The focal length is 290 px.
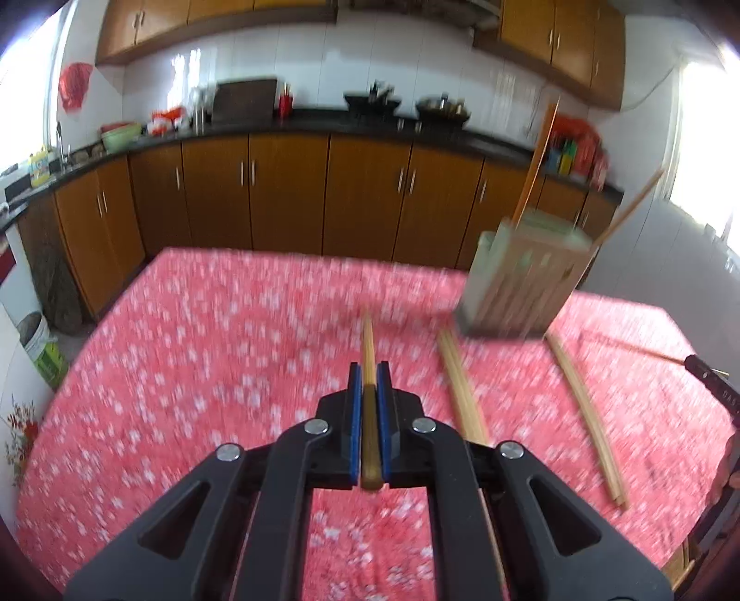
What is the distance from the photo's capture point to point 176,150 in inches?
39.80

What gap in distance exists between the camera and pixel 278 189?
4.027 feet

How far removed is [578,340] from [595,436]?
0.562 ft

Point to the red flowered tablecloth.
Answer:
(194, 370)

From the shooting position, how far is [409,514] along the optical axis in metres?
0.158

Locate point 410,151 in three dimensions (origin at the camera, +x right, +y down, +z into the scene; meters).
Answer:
(0.191, -0.687, 1.165)

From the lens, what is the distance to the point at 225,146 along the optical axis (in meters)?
1.055

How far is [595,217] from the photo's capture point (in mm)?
1372

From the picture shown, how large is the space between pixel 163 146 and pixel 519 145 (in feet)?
7.316

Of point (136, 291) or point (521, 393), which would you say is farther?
point (136, 291)

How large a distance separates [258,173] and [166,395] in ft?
4.038

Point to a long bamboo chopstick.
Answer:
(368, 340)

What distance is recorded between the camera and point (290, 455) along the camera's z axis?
0.212ft

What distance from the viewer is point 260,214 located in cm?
129.5

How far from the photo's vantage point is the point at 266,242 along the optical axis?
139.8cm

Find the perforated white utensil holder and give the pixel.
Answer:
(523,282)

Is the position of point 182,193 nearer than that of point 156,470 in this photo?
No

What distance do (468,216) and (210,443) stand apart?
58.17 inches

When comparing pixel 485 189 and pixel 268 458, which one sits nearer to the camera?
pixel 268 458

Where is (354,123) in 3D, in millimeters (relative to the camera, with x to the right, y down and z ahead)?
(-71, -895, 1222)
